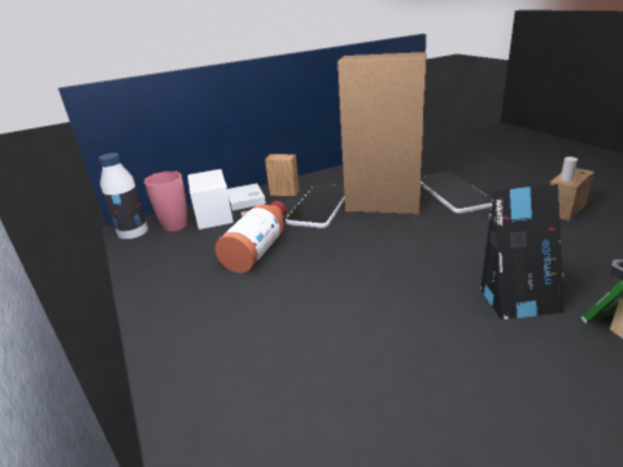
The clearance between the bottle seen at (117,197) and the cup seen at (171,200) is 2 centimeters.
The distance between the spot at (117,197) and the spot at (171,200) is 9 centimeters.
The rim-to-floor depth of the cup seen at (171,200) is 9 centimeters.
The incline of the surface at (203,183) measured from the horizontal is 1 deg.
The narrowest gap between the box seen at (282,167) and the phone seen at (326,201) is 2 centimeters.
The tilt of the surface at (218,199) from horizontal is 90 deg.
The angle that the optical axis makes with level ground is 29 deg.
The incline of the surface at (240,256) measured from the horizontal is 90 deg.
